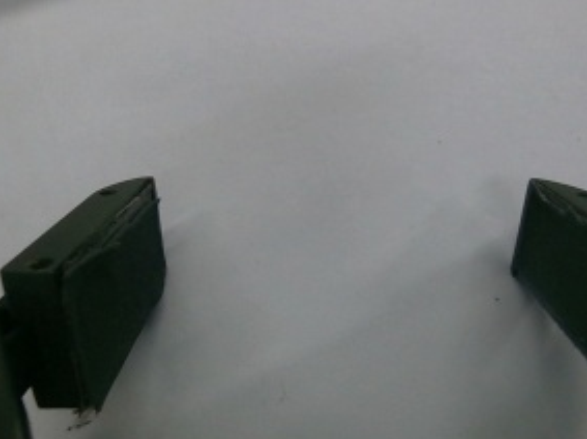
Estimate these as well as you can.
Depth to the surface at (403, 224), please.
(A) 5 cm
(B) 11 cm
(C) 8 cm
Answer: B
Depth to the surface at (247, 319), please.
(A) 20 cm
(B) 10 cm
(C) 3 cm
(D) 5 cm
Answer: B
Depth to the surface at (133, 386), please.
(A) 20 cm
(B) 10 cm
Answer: B
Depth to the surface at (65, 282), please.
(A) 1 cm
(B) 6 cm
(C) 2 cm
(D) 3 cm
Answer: B
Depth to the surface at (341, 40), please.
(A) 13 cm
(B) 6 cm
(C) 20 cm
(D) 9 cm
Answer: A
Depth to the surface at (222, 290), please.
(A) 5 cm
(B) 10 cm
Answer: B
